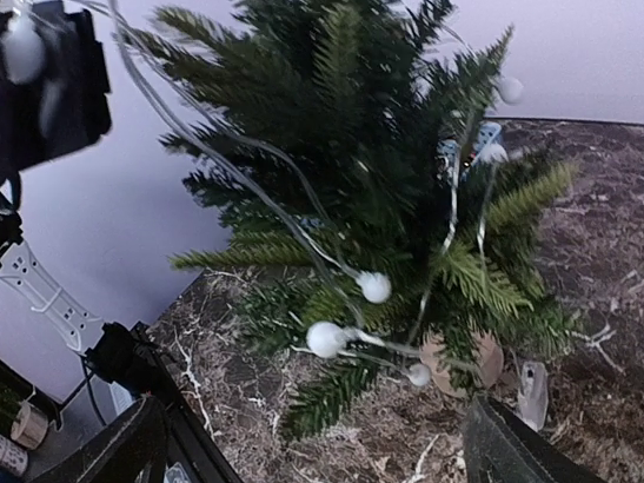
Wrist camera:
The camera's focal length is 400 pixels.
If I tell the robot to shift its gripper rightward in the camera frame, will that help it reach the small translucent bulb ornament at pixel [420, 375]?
yes

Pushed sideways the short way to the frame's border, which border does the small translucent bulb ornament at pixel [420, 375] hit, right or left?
right

